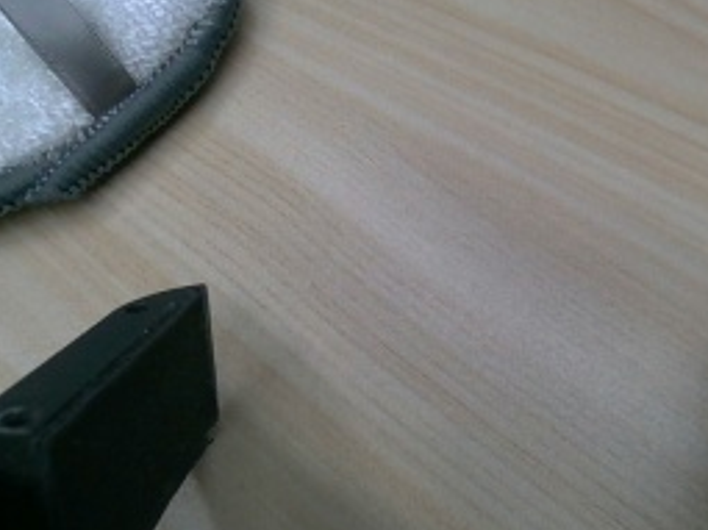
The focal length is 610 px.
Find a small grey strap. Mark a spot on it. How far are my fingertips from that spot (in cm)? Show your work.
Where the fingertips would meet: pixel (479, 301), depth ~ 11.2 cm
Small grey strap: pixel (59, 34), depth ~ 11.3 cm
Forward = object depth - fingertip depth = 11.3 - 11.2 = 0.1 cm
Right of the fingertips ~ -7.9 cm
Down from the fingertips ~ -5.0 cm
Distance = sqrt(forward**2 + right**2 + down**2) = sqrt(0.1**2 + (-7.9)**2 + (-5.0)**2) = 9.3 cm
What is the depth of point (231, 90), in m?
0.131
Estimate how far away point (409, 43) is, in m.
0.137
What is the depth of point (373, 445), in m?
0.096
